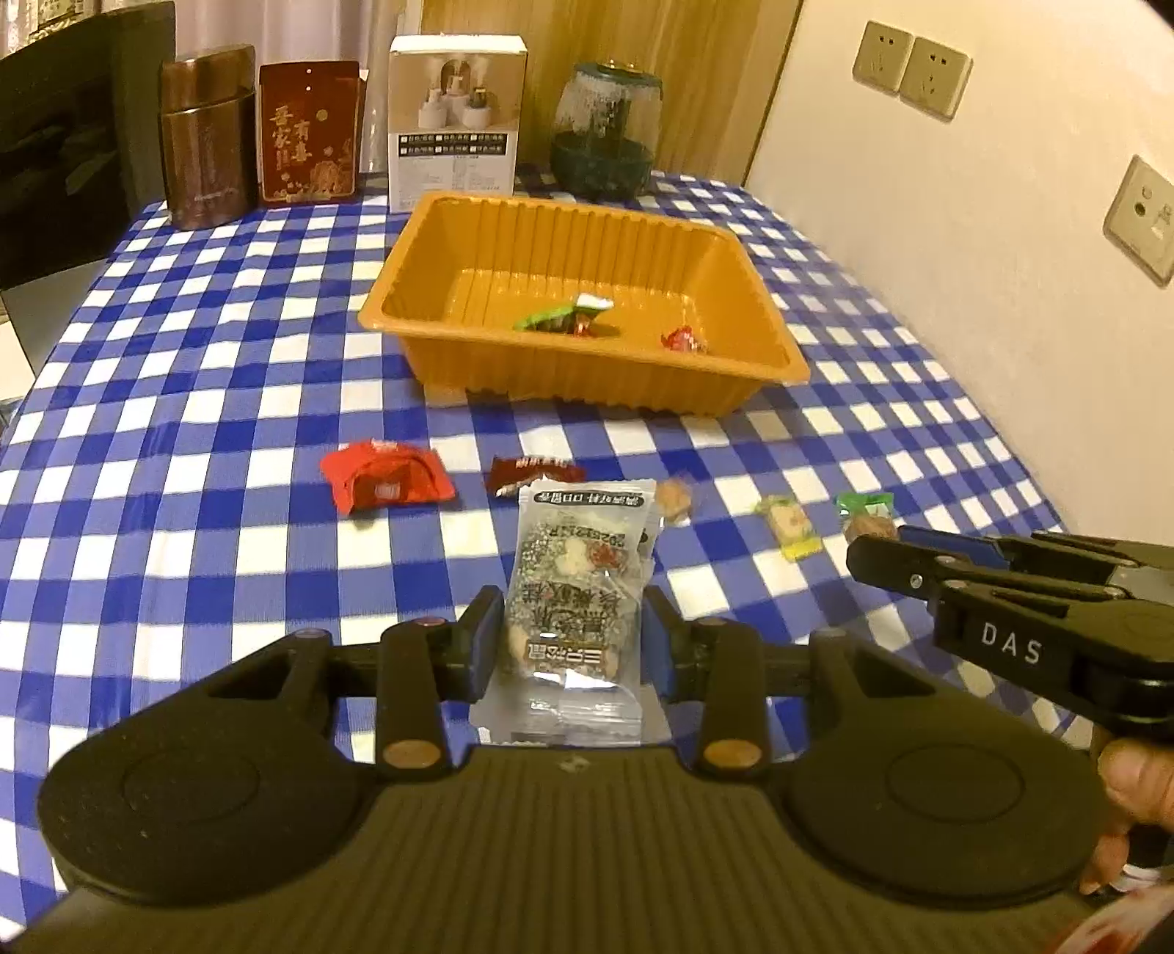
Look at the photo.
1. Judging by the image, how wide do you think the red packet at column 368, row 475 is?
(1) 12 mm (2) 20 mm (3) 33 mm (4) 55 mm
3
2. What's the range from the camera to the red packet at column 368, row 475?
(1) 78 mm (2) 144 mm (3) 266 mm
3
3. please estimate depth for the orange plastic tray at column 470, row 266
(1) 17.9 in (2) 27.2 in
1
